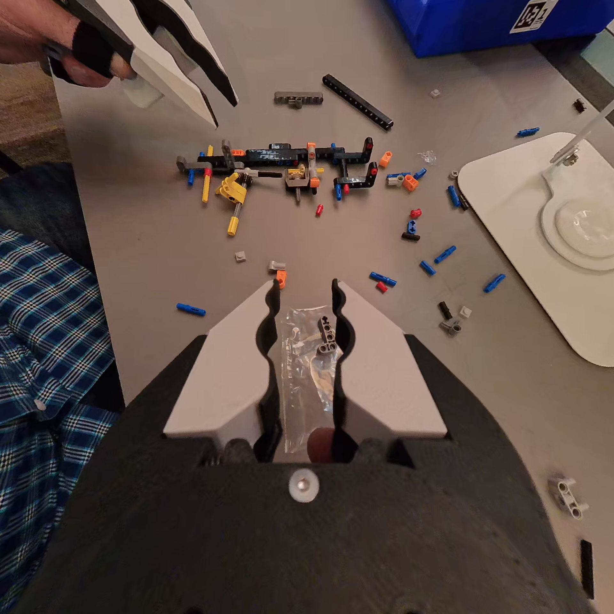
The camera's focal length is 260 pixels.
The surface at (485,281) is how far from the camera? 23.8 centimeters
how far away is the surface at (152,376) from the camera in this shot 20.5 centimeters
What's the camera depth reading for the surface at (189,269)? 23.3 centimeters
Need the camera-distance difference: the surface at (459,143) minus the surface at (21,498). 12.5 centimeters
How far away from the viewer does the surface at (447,327) sit? 22.0 centimeters
If I'm looking through this camera, how far away is the surface at (410,260)? 24.2 centimeters
